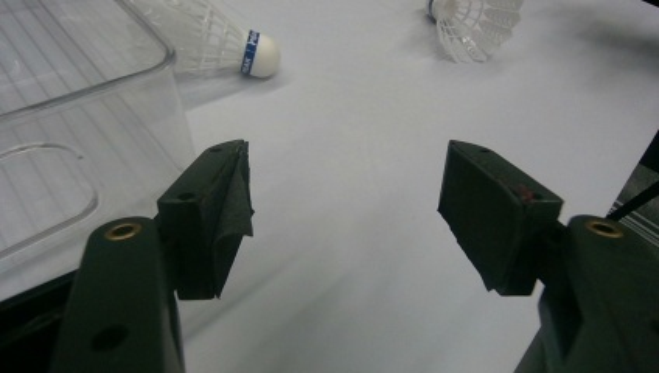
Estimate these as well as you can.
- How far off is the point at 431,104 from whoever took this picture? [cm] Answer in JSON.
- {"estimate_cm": 22.8}
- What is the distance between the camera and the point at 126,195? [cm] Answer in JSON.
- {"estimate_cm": 15.7}
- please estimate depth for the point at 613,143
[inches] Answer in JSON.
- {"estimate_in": 8.9}
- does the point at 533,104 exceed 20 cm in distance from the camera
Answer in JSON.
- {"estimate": true}
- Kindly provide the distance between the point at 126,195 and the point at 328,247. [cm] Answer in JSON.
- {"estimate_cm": 9.8}
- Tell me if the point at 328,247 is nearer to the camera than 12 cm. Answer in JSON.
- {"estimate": false}
